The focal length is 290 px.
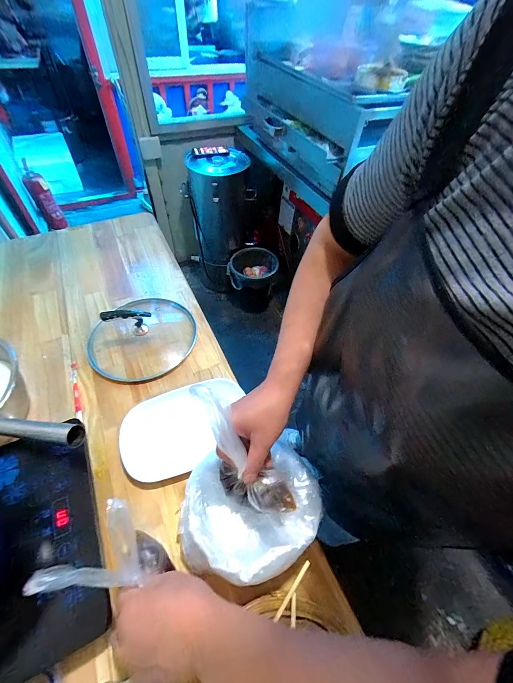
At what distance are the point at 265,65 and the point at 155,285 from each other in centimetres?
83.0

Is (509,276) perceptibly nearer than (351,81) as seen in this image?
Yes

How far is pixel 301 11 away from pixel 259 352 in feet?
4.618

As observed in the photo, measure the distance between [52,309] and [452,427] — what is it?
80.8 cm

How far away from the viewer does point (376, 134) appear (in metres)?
0.827

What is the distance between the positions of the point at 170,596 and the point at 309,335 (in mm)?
295

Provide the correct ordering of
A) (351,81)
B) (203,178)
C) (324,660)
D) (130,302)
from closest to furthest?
(324,660) < (130,302) < (351,81) < (203,178)

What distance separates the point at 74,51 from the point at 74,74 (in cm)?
19.5

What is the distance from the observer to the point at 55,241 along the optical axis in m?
0.817

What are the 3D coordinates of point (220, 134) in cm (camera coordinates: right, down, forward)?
(-16.2, -92.1, 129.2)

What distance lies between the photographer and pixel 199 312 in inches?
28.99

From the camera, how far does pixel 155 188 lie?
1446mm

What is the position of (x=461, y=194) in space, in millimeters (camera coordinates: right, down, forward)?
(130, -93, 184)

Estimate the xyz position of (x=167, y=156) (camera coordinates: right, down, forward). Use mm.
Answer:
(-408, -849, 1334)

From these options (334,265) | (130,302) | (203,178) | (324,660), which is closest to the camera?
(324,660)

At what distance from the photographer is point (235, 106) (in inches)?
73.79

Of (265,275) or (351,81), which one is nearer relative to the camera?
(351,81)

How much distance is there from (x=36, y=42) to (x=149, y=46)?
43.6cm

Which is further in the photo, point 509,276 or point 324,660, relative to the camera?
point 324,660

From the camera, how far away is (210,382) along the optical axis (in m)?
0.563

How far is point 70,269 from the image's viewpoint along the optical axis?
76.4 cm

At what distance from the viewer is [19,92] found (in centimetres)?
128.4

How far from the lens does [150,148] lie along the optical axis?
1.217 meters
